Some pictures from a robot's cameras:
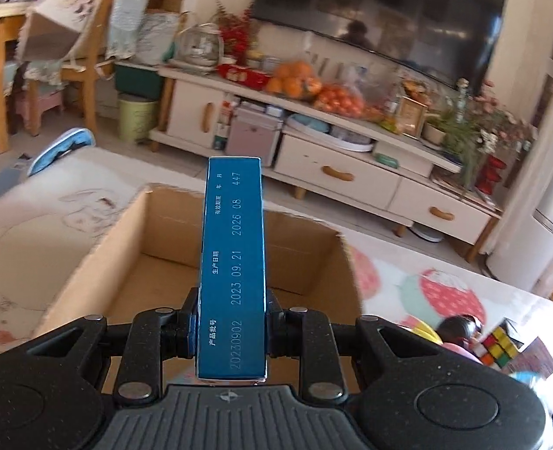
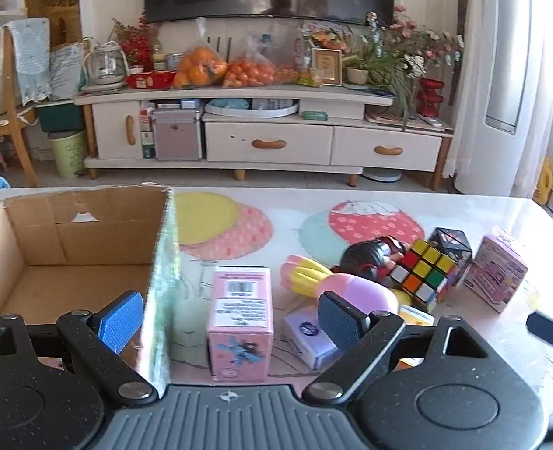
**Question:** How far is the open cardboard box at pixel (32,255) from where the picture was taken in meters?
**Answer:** ~0.32 m

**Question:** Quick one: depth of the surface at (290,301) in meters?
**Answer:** ~0.31 m

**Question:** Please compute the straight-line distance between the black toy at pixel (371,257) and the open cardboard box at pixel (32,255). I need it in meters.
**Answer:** ~0.39 m

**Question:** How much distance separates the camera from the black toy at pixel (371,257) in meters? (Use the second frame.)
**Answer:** ~0.32 m

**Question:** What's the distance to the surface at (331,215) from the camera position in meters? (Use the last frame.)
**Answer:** ~0.44 m

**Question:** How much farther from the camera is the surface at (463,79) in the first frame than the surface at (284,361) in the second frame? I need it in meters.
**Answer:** 0.94 m

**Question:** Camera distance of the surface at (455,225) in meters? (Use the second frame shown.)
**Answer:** ~0.43 m

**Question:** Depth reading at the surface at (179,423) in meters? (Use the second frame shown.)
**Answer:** ~0.05 m

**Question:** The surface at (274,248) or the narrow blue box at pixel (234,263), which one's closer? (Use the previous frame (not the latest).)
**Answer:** the narrow blue box at pixel (234,263)

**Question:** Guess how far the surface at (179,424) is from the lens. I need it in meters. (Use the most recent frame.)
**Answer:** ~0.05 m

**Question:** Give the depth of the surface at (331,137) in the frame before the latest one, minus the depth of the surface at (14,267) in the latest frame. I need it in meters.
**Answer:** 0.96 m

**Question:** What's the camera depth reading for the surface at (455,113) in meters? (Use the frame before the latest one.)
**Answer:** ~1.27 m

